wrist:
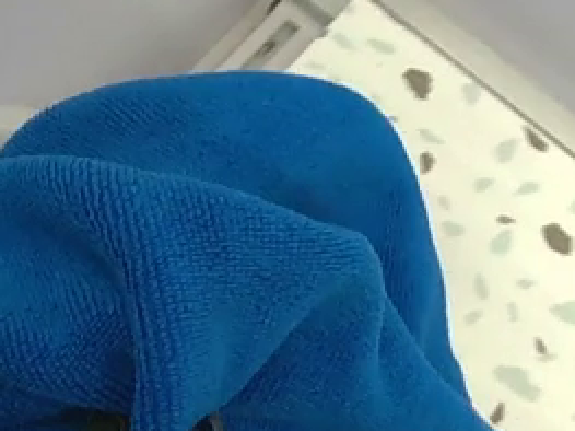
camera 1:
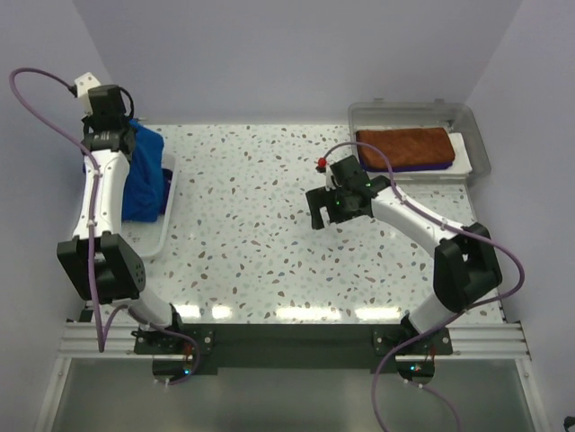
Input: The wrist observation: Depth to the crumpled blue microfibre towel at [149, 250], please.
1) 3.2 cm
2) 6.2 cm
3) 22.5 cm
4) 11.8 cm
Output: 4)
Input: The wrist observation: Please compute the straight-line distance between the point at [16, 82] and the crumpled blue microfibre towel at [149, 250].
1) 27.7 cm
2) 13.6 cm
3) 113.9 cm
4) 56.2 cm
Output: 1)
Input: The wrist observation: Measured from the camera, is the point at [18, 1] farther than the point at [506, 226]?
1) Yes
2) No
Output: 2)
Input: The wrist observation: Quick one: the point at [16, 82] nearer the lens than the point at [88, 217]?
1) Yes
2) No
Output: 2)
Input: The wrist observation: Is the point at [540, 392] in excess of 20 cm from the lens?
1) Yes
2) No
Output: 1)
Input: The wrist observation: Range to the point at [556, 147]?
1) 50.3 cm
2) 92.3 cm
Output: 1)
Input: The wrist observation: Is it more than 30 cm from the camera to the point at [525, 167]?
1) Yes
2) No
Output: 1)
